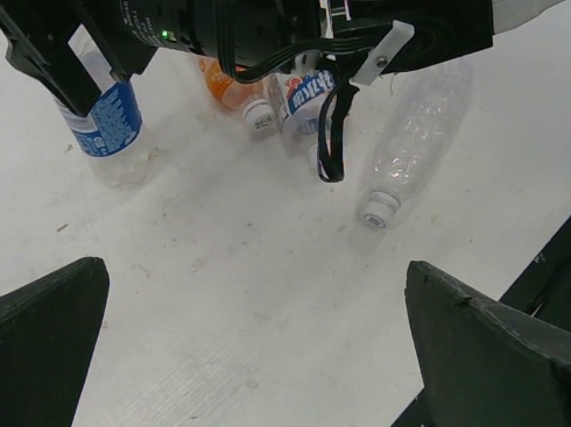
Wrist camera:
in the photo, does the white cap at pixel (379, 208) have to go down or up to get to the plain bottle at pixel (424, 123)?

Up.

To withdraw sideways from the plain bottle at pixel (424, 123), should the gripper move to the left or to the right?

Left.

gripper needs to line up with the white cap at pixel (379, 208) — move left or right?

Right.

